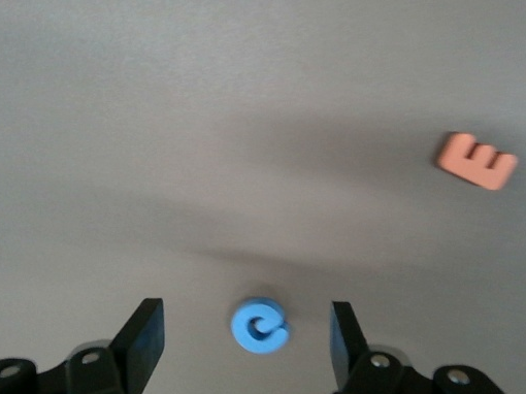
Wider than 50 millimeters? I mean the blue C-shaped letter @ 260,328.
no
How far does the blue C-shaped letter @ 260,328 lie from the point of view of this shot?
about 23 centimeters
